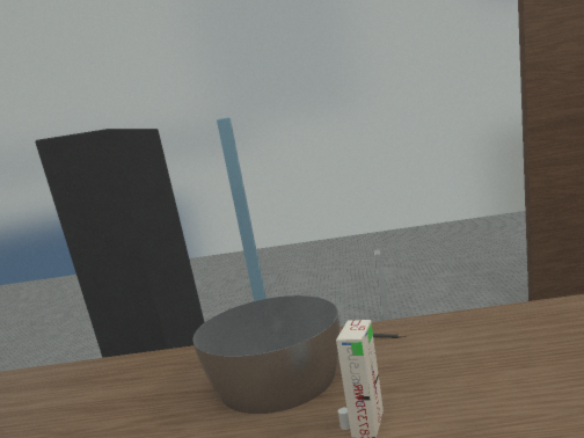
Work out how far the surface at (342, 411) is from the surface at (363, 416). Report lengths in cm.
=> 4.0
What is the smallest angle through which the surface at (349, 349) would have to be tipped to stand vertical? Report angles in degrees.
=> 0
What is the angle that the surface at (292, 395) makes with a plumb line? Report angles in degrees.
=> 16
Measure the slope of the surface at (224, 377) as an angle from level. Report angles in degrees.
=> 81
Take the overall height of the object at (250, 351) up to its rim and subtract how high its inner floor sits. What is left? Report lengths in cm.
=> 10.0
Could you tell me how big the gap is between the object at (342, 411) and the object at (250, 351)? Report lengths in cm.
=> 7.4
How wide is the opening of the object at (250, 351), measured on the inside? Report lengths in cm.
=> 22.8
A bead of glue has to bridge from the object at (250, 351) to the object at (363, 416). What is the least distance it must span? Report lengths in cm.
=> 6.4
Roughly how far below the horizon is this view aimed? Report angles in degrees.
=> 10
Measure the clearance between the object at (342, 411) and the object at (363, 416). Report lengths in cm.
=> 0.6
